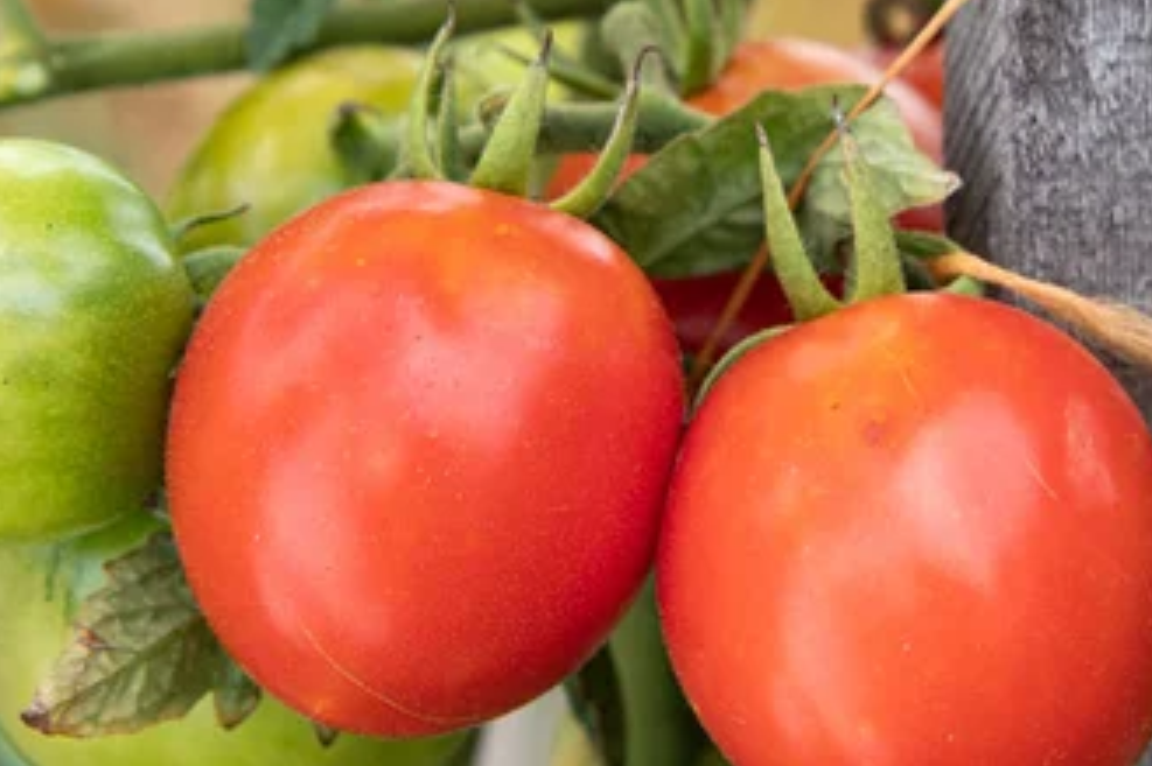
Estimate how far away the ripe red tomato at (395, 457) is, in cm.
74.1
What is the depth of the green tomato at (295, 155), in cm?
85.7
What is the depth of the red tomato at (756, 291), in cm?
81.4
